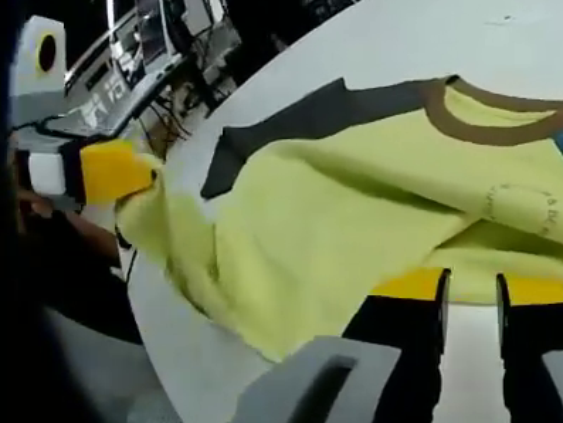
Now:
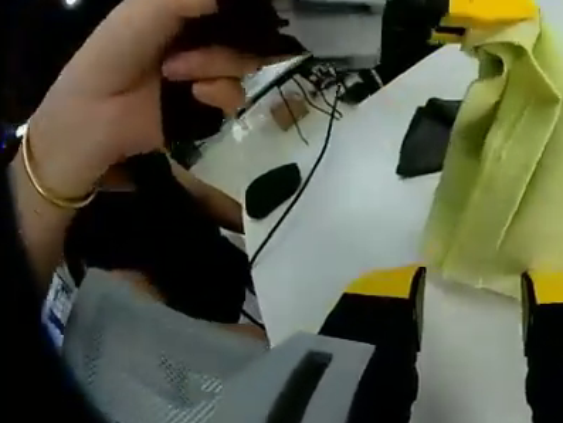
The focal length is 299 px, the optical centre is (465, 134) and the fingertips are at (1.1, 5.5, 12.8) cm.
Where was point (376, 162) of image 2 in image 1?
[192, 188]
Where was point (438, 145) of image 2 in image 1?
[229, 170]
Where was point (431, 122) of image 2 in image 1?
[225, 149]
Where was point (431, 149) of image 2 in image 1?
[224, 174]
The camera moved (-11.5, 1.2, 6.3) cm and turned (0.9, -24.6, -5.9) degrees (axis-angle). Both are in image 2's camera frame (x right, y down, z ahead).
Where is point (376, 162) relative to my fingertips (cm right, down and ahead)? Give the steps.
Same point in image 1: (192, 188)
Lens distortion: too large to triangulate
Depth ≈ 30.9 cm
Right of the camera ≈ -9.5 cm
Down from the camera ≈ 3.0 cm
From the fingertips = (right, down, depth) - fingertips = (-9.5, 3.0, 30.9) - (1.1, 5.5, 12.8) = (-10.6, -2.5, 18.1) cm
If I closed now, would that point be between the fingertips? no
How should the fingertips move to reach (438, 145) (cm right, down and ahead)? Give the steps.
Same point in image 1: (229, 170)
Lens distortion: too large to triangulate
Depth ≈ 27.8 cm
Right of the camera = (x - centre x) * depth / focal length = (438 - 465) * 27.8 / 299 = -2.5 cm
Down from the camera = (y - centre y) * depth / focal length = (145 - 134) * 27.8 / 299 = 1.0 cm
From the fingertips = (right, down, depth) - fingertips = (-2.5, 1.0, 27.8) - (1.1, 5.5, 12.8) = (-3.6, -4.5, 15.0) cm
If I closed now, would that point be between the fingertips? no
